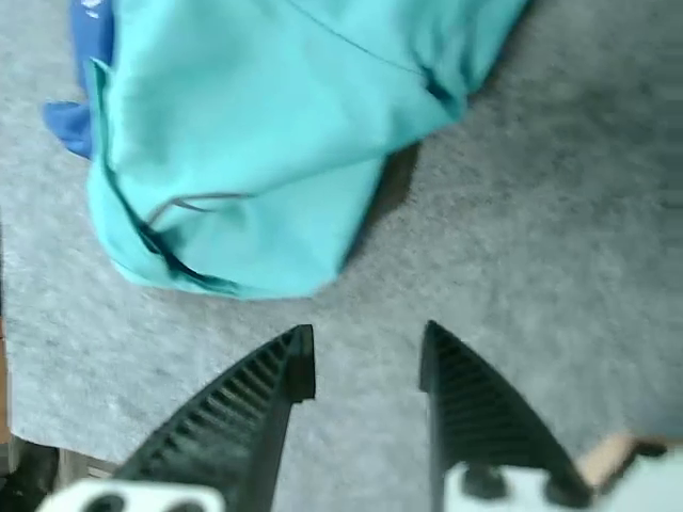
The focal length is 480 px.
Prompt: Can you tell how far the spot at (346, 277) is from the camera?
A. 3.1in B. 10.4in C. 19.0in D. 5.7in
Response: B

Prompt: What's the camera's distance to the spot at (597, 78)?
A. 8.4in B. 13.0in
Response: A

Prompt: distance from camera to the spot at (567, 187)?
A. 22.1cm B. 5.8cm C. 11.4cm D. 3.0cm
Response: A

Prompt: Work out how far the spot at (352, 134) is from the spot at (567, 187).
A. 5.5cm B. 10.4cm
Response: B

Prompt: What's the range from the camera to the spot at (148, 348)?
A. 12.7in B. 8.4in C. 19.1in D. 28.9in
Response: A

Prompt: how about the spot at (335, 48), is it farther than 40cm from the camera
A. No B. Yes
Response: A

